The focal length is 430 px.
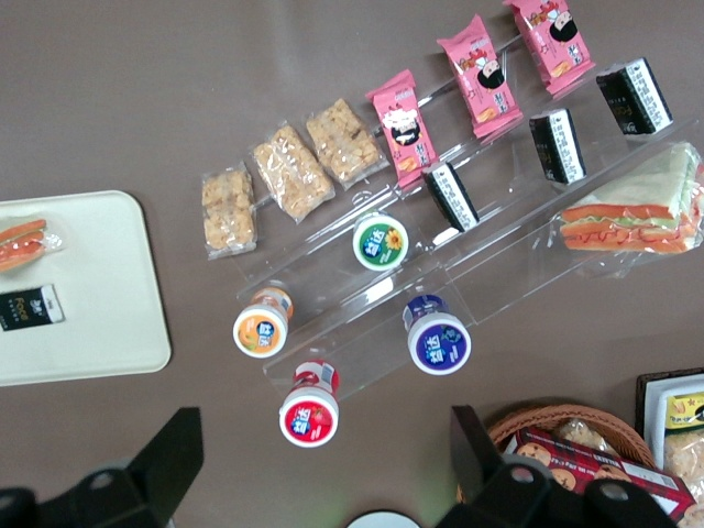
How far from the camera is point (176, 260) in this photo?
23.46 inches

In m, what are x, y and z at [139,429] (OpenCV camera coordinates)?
(-0.338, 0.256, 0.653)

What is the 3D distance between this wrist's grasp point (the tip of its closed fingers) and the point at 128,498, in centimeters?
7.7

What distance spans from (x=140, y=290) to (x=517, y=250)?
1.763 feet

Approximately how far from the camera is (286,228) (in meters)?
0.585

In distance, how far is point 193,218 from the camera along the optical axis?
583 mm

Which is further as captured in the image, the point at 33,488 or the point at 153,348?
the point at 33,488

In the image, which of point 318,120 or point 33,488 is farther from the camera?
point 33,488

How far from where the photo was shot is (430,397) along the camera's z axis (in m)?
0.642

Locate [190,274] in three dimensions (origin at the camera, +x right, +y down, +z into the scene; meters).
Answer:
(-0.236, 0.014, 0.600)

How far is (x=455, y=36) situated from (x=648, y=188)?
0.897ft

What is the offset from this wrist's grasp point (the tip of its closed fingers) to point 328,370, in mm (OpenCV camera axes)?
(-21, 60, 300)

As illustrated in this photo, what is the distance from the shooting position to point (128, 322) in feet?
2.009

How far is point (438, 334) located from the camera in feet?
1.232

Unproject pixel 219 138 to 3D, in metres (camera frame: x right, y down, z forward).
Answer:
(-0.182, -0.168, 0.560)

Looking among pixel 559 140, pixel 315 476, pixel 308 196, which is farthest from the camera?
pixel 315 476

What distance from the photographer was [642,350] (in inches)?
24.68

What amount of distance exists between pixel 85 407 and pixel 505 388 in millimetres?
643

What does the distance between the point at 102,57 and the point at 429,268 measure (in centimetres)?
51.1

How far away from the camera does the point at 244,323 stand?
43.6 cm

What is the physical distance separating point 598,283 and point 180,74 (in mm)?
639

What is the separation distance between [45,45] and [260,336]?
1.544 feet

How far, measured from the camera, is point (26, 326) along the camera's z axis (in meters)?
0.583

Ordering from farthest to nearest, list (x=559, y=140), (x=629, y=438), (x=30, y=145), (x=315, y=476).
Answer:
(x=315, y=476) > (x=629, y=438) > (x=30, y=145) > (x=559, y=140)

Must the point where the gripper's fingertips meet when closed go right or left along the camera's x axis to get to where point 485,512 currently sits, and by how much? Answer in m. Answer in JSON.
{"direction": "right", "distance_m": 0.034}

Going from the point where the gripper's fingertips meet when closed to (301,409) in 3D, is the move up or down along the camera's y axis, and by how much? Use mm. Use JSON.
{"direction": "down", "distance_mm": 81}

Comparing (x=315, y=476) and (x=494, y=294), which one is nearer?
(x=494, y=294)
